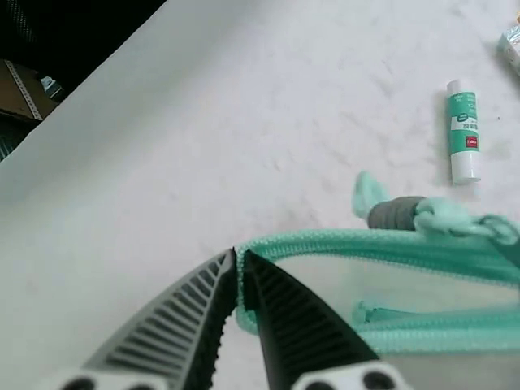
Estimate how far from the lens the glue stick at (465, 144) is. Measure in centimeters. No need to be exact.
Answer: 28 cm
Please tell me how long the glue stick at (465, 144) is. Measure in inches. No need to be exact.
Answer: 3 in
